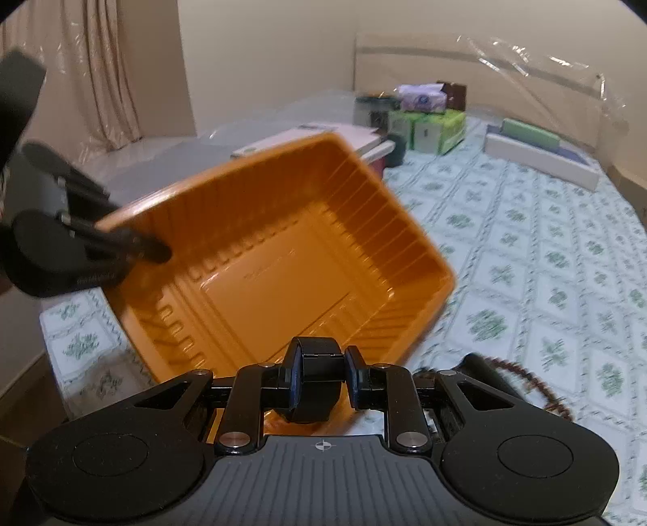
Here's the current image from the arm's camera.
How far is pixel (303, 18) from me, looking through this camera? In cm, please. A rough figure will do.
Around 121 centimeters.

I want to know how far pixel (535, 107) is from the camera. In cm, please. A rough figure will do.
It's 117 centimeters away.

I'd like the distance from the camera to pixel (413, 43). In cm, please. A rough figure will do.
141 centimeters from the camera.

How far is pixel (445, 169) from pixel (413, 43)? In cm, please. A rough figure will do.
Roughly 150 centimeters.

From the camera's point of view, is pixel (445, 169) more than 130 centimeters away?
nope

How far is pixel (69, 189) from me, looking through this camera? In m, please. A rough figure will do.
Estimated at 0.14 meters.

